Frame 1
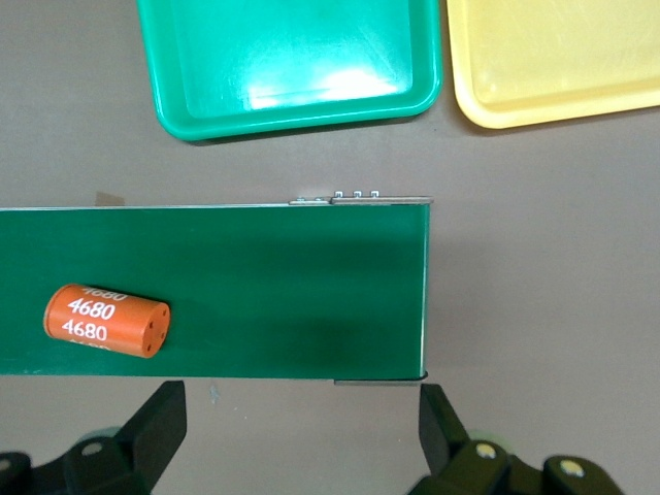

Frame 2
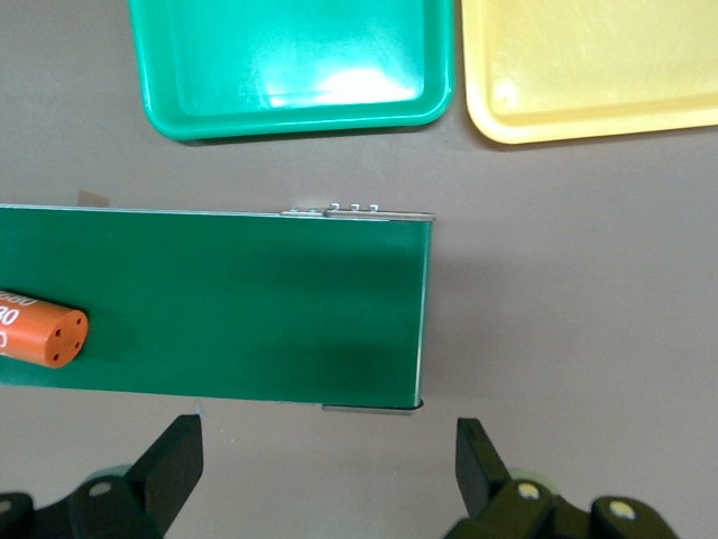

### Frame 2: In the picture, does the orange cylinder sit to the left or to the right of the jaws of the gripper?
left

